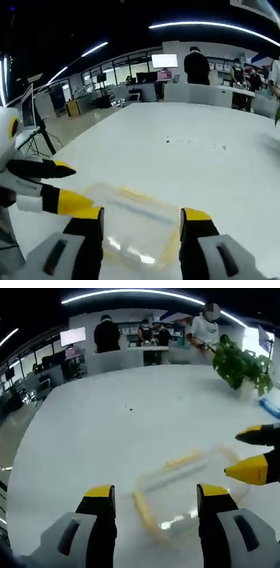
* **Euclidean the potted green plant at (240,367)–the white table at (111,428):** 60 centimetres.
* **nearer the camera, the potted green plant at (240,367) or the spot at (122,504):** The spot at (122,504).
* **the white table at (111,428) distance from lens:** 36 centimetres.
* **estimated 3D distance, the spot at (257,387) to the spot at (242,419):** 34 centimetres.
